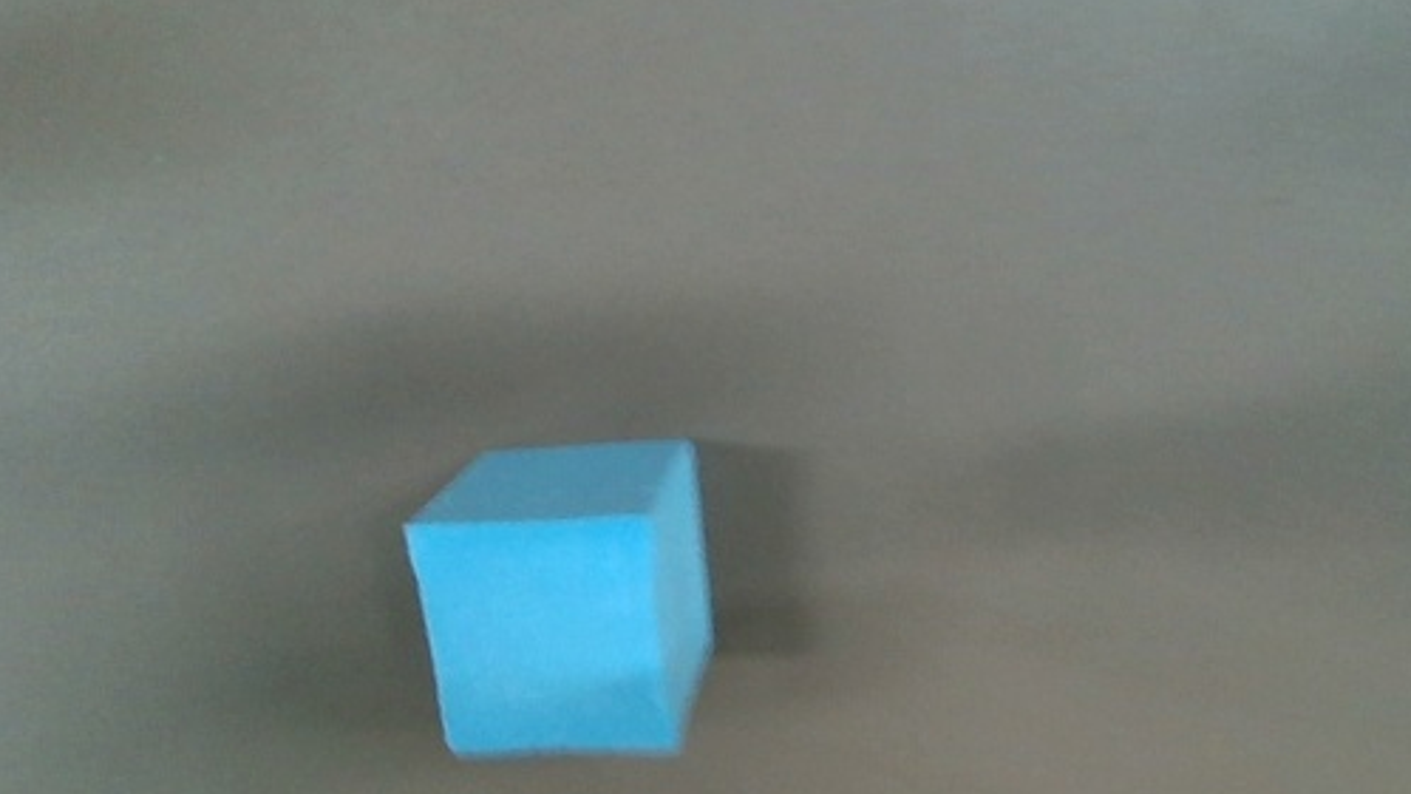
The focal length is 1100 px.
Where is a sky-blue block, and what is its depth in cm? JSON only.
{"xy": [556, 557], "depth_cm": 24.3}
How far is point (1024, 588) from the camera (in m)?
0.299
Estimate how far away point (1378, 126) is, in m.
0.256
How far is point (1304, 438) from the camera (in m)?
0.279
